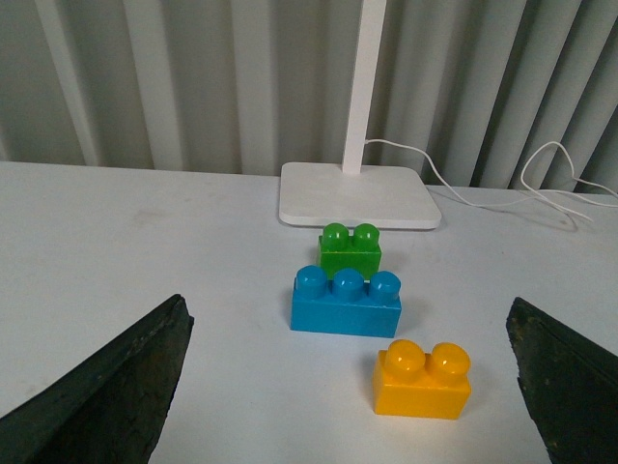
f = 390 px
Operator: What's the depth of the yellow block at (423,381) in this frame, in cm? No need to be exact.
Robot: about 27 centimetres
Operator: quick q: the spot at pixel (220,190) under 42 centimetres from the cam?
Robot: no
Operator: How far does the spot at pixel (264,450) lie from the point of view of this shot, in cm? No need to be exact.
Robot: about 26 centimetres
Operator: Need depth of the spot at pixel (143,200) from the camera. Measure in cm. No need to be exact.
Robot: about 55 centimetres
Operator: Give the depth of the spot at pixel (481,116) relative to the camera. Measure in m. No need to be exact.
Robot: about 0.59 metres
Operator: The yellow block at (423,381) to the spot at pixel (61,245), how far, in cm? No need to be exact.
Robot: about 42 centimetres
